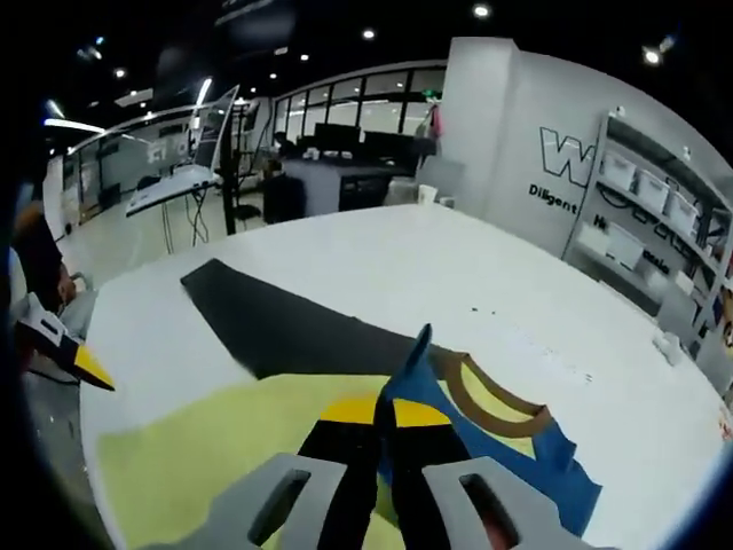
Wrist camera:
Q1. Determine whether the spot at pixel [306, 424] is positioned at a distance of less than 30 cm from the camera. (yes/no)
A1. yes

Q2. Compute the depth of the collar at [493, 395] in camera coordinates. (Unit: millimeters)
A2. 227

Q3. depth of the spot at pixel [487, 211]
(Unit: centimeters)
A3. 234.2

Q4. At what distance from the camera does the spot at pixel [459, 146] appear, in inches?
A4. 81.8

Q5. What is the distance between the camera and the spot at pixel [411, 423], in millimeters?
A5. 81

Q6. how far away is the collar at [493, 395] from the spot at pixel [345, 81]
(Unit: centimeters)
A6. 522.4

